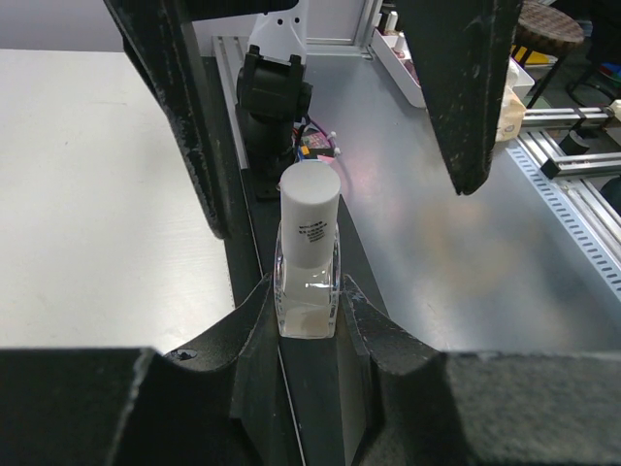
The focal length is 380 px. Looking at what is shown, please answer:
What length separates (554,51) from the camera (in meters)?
1.434

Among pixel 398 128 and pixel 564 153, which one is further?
pixel 564 153

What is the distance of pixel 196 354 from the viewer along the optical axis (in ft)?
0.246

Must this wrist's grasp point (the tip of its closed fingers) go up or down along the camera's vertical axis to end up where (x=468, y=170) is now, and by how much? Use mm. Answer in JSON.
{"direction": "up", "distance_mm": 36}

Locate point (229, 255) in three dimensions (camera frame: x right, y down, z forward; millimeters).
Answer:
(-98, 20, 448)

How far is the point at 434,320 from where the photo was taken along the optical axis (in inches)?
17.58

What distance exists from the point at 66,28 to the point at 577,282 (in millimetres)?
881

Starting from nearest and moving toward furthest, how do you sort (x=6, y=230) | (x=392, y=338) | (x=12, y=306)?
(x=392, y=338), (x=12, y=306), (x=6, y=230)

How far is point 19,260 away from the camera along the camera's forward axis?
395mm

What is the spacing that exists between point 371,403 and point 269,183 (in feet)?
1.509

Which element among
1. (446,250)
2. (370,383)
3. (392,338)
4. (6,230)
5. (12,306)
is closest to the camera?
(370,383)

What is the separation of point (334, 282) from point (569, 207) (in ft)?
2.129

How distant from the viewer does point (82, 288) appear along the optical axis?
391 mm

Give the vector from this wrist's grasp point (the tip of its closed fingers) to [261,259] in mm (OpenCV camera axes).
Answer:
(-59, 7, 298)

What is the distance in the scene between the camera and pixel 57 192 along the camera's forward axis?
1.483 feet

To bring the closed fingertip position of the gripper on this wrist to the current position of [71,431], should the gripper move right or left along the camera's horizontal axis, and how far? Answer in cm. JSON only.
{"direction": "left", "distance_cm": 1.7}

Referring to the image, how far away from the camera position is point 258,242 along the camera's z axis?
46.1 cm

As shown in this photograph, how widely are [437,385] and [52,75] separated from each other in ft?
2.349

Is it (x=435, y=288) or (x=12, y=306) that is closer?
(x=12, y=306)

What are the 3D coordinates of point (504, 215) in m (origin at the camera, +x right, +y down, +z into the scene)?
(0.291, -0.036, 0.575)

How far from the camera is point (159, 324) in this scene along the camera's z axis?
0.385m

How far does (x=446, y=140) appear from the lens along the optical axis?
0.111 metres

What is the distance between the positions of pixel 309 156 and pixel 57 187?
32.8 cm

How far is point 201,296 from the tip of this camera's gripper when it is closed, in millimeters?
291

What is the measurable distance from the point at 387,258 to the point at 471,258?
122 millimetres

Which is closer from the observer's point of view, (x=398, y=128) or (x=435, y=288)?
(x=435, y=288)

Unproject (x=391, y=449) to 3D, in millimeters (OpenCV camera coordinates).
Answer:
(13, 34, 61)
